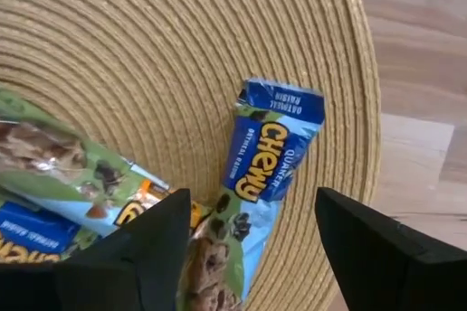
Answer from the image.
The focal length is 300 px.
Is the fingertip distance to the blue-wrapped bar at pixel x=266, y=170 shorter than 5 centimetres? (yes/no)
yes
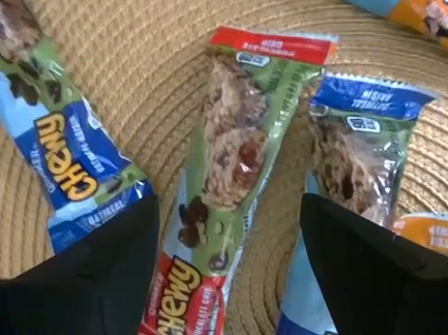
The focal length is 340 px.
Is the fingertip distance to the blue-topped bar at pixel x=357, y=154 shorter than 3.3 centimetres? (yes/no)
no
